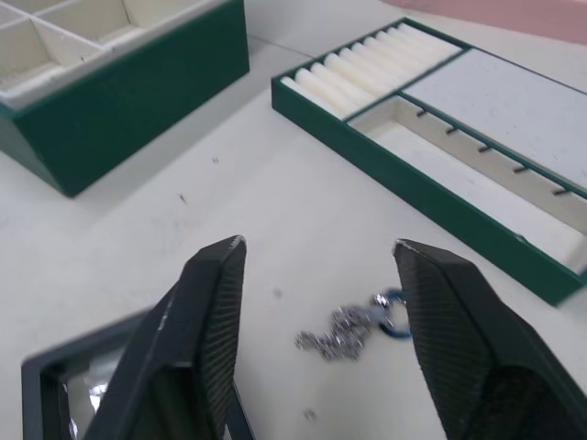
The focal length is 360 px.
(1) What's the range from the camera to pixel <566, 118>?
Options: 0.227 metres | 0.374 metres
Solution: 0.227 metres
(2) Pixel <149, 293> is how far from the camera?
Options: 0.694 metres | 1.409 metres | 0.169 metres | 0.342 metres
Solution: 0.169 metres
(3) Estimate how far from the lens pixel <67, 224> is.
Options: 0.060 metres | 0.194 metres | 0.108 metres
Solution: 0.194 metres
(4) Which is farther away in this picture, pixel <433, 63> or pixel <538, 243>?
Options: pixel <433, 63> | pixel <538, 243>
Solution: pixel <433, 63>
(5) Can you see whether pixel <89, 408> or pixel <217, 364> is farther from the camera?
Options: pixel <89, 408> | pixel <217, 364>
Solution: pixel <89, 408>
(6) Pixel <149, 293> from pixel <538, 243>, distance?
Options: 0.203 metres | 0.115 metres
Solution: 0.203 metres
(7) So how far is pixel <217, 364> from pixel <433, 63>?
Options: 0.415 metres | 0.283 metres
Solution: 0.283 metres
